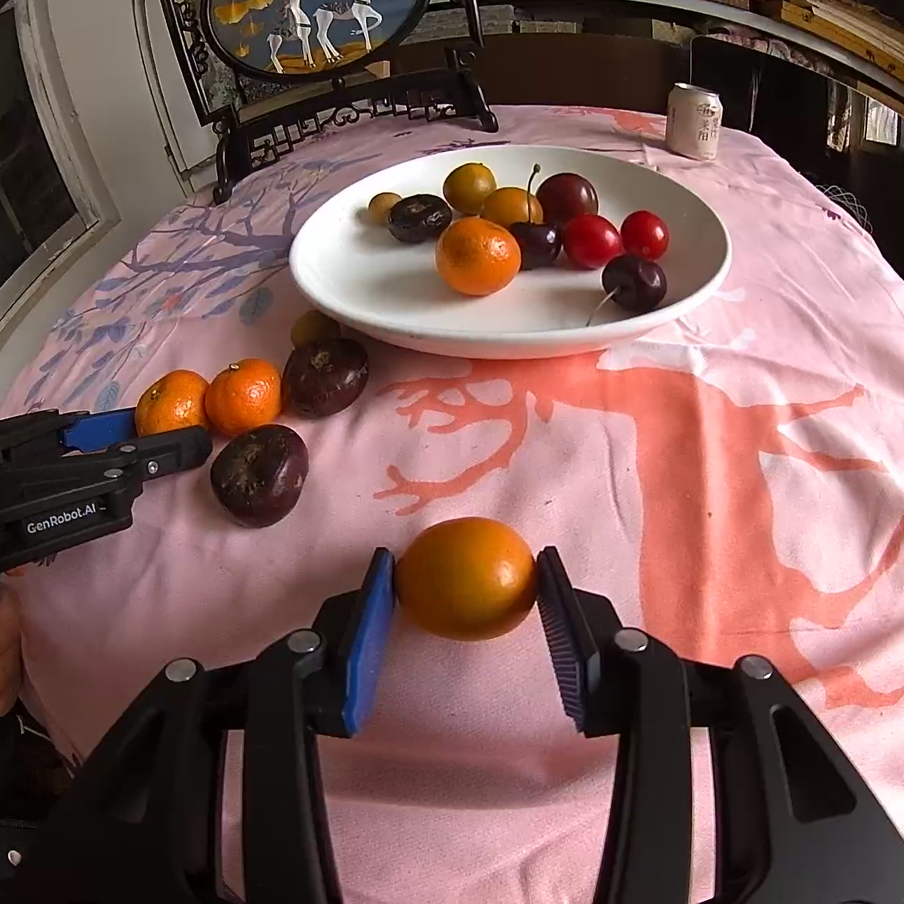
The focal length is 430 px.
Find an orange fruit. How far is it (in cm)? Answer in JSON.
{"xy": [466, 578], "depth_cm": 10.4}
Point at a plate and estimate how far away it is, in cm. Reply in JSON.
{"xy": [350, 273], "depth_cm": 22.9}
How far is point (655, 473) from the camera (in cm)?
14.8
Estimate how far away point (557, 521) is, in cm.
14.4
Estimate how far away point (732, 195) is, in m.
0.279
